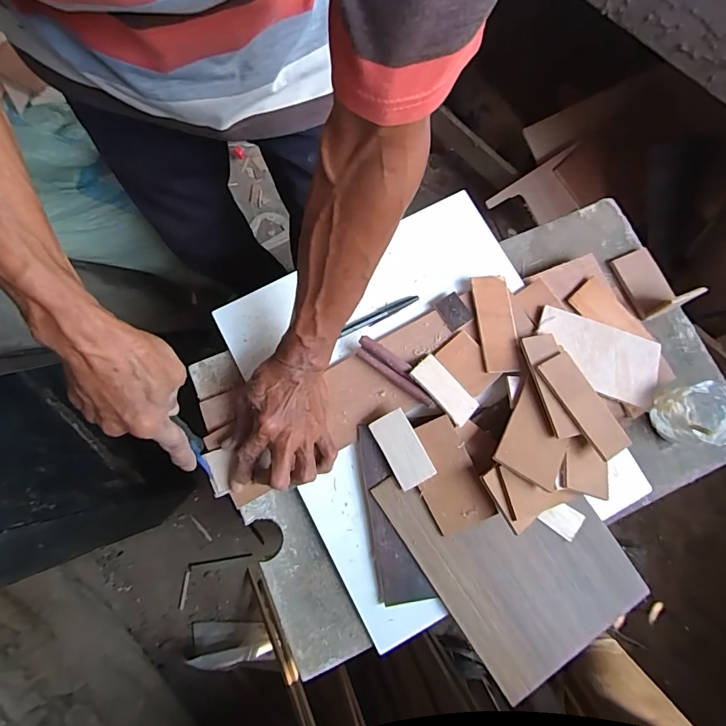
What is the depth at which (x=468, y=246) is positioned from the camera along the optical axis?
52.4 cm

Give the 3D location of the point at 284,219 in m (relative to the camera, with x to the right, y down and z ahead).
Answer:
(-0.211, -0.385, 1.171)

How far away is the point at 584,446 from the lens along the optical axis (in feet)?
1.460

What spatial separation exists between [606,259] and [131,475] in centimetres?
80.5

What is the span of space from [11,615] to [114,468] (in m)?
0.328

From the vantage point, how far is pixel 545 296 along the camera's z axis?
0.509 meters

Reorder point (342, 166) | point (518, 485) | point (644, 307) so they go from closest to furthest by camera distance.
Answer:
1. point (342, 166)
2. point (518, 485)
3. point (644, 307)

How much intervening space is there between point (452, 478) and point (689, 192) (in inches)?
43.87

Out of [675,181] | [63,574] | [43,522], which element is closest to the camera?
[43,522]

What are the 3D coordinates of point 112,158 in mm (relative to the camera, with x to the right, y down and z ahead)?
(-326, -266, 568)

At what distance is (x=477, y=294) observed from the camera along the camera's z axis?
494 millimetres

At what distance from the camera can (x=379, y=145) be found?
0.273 metres

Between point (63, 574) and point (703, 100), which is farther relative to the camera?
point (703, 100)

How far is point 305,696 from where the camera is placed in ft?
2.453

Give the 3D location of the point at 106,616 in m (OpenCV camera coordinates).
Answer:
(-0.512, 0.507, 0.882)

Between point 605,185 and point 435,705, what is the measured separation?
1096 mm

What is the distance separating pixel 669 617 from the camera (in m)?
0.969

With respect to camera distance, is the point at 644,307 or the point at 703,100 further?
the point at 703,100

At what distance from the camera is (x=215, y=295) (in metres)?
1.120

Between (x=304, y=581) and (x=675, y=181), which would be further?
(x=675, y=181)

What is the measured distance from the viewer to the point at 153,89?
1.281 feet

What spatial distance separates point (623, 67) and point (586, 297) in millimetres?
939

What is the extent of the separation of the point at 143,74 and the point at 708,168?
136.4 centimetres
